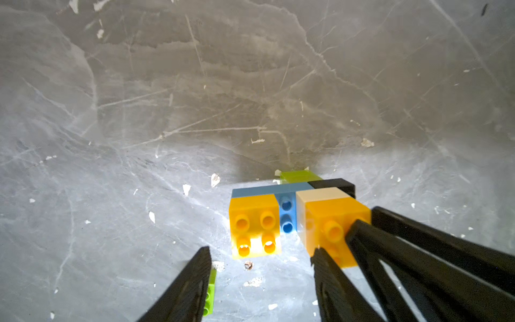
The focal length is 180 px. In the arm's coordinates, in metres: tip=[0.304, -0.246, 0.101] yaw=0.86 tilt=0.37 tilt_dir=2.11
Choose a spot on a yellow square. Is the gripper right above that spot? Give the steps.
Yellow square: at (255, 225)
Spot straight below the gripper: (255, 237)
Offset right in the picture ≈ 0.000 m
Offset up in the picture ≈ 0.006 m
Picture right, in the arm's axes = (cos(yaw), sin(yaw)) = (cos(0.86), sin(0.86)) = (0.652, 0.758)
Picture up, in the arm's axes = (-sin(yaw), cos(yaw)) = (-0.758, 0.652)
Move = offset right · picture right + offset up · picture up = 0.000 · (0.652, 0.758) + 0.006 · (-0.758, 0.652) = (-0.005, 0.004) m
Target = tip + move = (0.304, -0.246) + (-0.005, 0.004) = (0.299, -0.242) m
Length of the move = √((-0.005)² + 0.004²) = 0.006 m
Lined up (within 0.02 m)? 0.006 < 0.02, so yes
